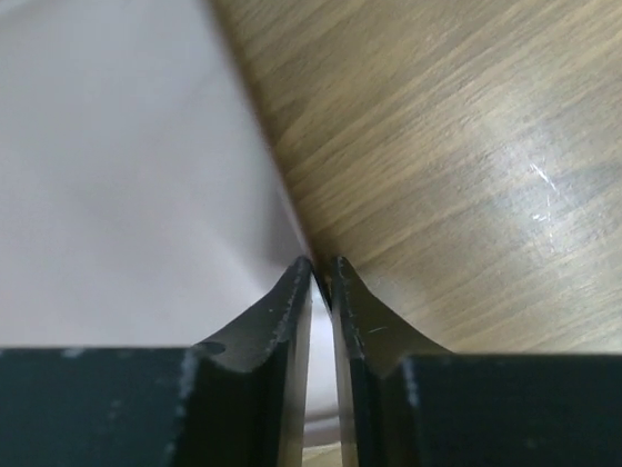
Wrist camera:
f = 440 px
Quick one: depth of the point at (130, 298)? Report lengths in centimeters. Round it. 18 centimeters, roughly.
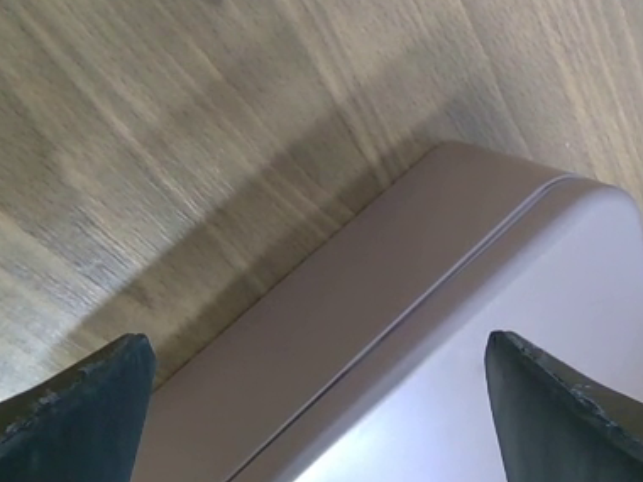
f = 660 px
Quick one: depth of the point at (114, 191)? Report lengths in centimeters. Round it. 18 centimeters, roughly.
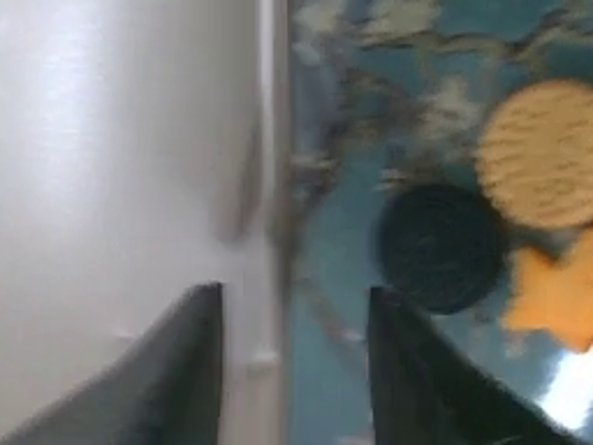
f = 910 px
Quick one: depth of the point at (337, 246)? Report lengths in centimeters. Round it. 34 centimeters, roughly.
